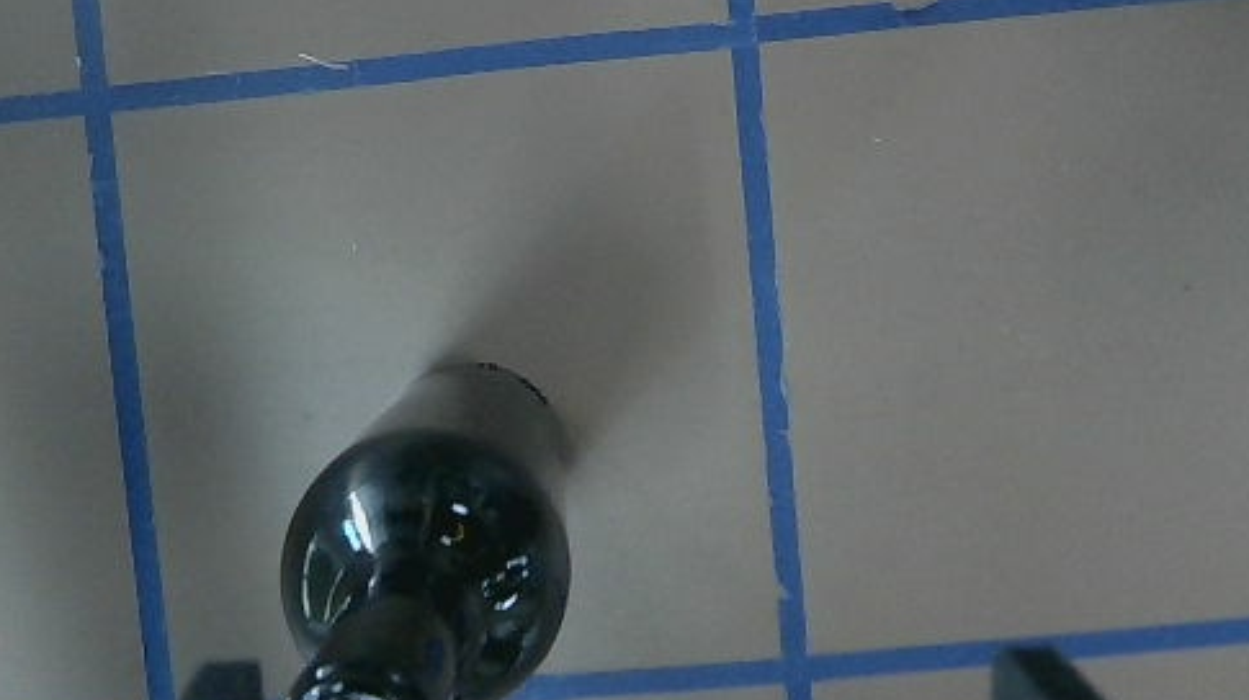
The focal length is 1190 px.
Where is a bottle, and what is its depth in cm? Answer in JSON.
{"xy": [426, 567], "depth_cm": 26.9}
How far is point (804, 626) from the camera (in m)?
0.446
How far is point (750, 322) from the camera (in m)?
0.441
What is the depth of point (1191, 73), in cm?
43.1
